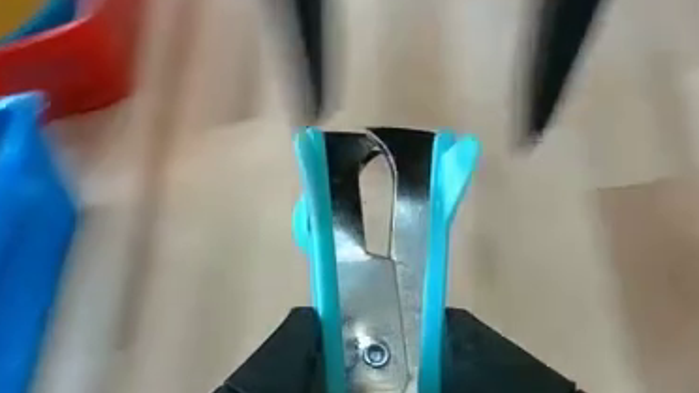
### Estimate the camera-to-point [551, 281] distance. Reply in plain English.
About 21 cm from the camera.

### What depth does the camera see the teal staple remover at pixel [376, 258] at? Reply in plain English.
The camera is 11 cm from the teal staple remover at pixel [376, 258].

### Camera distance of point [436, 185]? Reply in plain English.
Somewhere near 11 cm.

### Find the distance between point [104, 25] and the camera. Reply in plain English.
The camera is 30 cm from point [104, 25].

